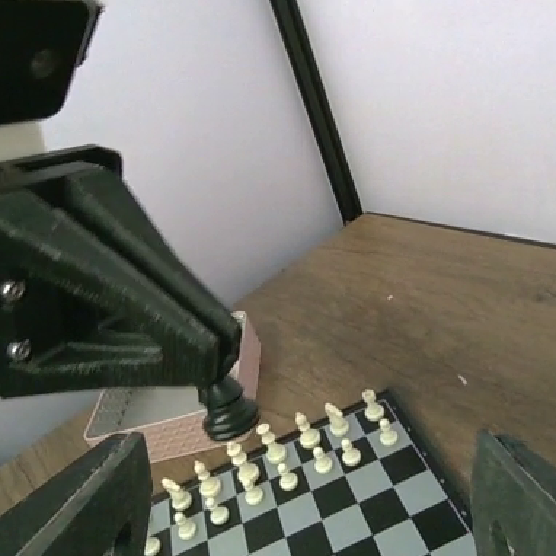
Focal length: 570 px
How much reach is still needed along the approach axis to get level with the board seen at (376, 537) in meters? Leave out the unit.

0.224

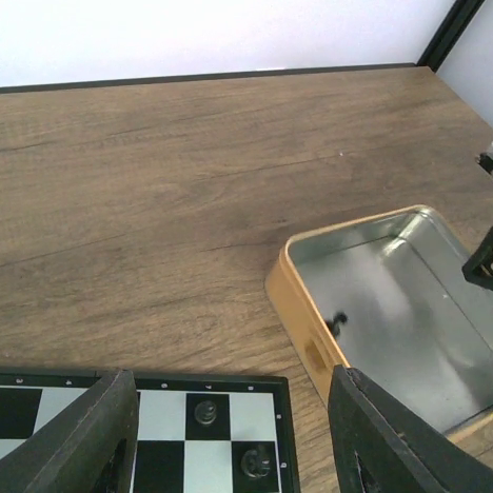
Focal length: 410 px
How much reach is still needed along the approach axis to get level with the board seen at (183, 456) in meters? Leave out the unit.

0.114

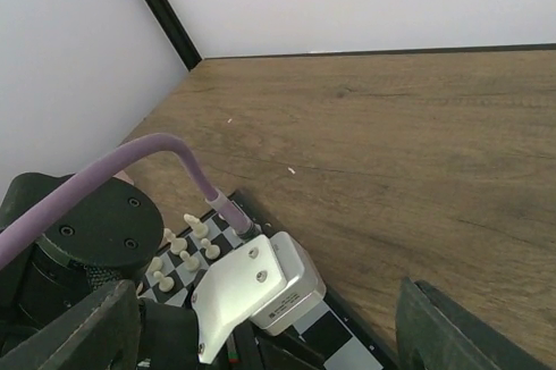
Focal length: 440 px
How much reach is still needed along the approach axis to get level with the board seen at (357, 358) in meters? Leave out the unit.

0.161

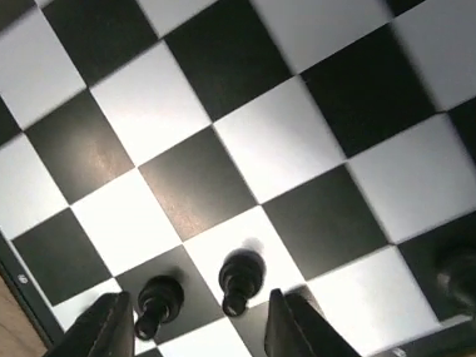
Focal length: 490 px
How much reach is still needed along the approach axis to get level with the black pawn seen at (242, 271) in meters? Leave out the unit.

0.060

